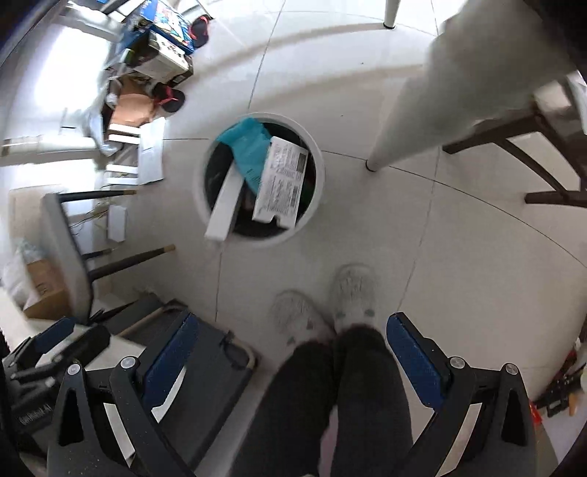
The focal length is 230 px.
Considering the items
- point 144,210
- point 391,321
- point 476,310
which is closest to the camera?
point 391,321

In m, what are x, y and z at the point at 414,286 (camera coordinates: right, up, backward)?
(0.368, -0.112, -0.598)

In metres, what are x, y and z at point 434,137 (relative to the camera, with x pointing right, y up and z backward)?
(0.142, 0.111, -0.172)

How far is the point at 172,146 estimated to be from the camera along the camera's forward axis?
68.9cm

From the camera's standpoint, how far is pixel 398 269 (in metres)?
0.600

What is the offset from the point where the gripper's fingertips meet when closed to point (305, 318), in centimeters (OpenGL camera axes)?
(3.9, -15.8, -48.4)

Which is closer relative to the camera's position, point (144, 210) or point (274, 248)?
point (274, 248)

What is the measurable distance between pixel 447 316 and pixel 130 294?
1.332 metres

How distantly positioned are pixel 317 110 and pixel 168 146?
1.798 feet

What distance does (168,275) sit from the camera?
797 millimetres

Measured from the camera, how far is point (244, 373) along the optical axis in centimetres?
63.6

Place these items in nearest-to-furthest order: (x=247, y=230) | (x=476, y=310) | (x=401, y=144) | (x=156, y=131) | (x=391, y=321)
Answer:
(x=391, y=321) → (x=401, y=144) → (x=247, y=230) → (x=476, y=310) → (x=156, y=131)

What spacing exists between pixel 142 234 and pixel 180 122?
474 mm

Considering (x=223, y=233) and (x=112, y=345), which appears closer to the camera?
(x=223, y=233)

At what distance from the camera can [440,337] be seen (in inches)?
23.72

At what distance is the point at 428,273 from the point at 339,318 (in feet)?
0.977

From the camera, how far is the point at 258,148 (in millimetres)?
378

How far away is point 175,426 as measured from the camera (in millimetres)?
376

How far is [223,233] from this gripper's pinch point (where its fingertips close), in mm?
268

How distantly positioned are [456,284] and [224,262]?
2.469 feet

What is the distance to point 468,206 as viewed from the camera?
1.674ft

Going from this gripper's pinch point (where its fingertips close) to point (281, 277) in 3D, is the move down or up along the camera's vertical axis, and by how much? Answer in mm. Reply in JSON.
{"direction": "down", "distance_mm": 51}

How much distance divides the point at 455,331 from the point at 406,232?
1.331 ft

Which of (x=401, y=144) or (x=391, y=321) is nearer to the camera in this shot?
(x=391, y=321)

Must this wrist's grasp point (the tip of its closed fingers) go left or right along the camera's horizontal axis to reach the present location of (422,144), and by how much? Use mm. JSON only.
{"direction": "right", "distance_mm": 151}

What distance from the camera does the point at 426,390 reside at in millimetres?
63

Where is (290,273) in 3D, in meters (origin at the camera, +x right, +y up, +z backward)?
(-0.003, -0.072, -0.675)
